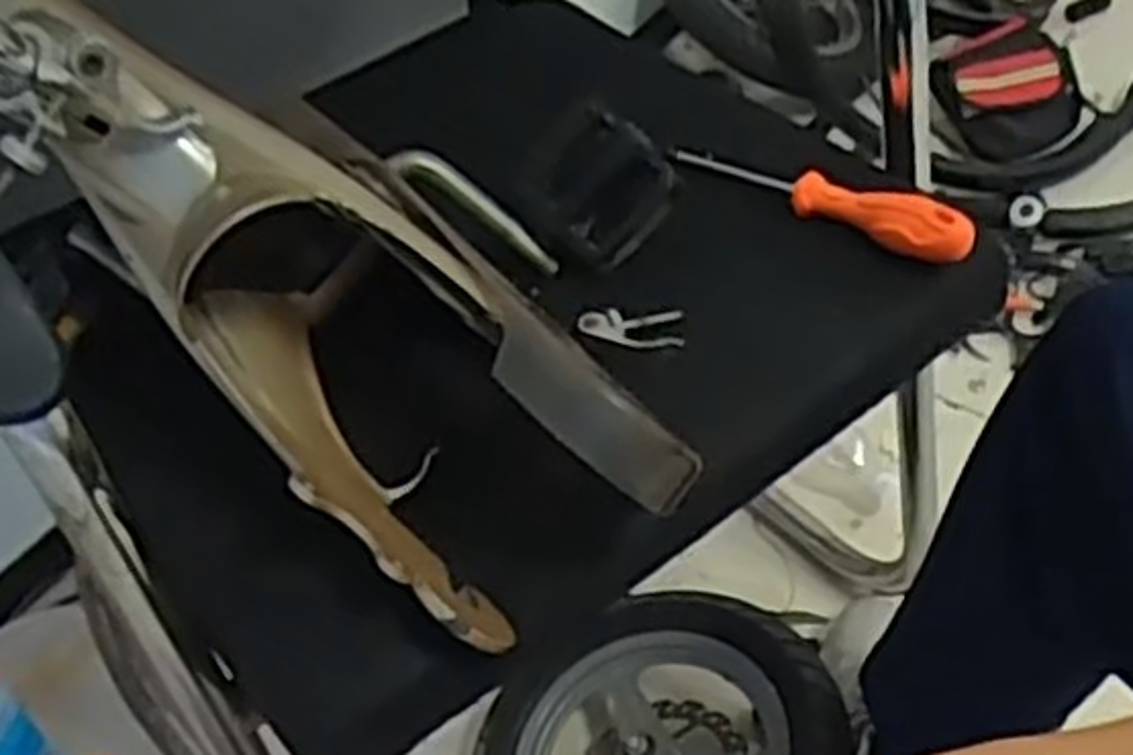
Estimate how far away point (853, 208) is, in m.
0.757
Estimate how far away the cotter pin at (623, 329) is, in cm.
72.0
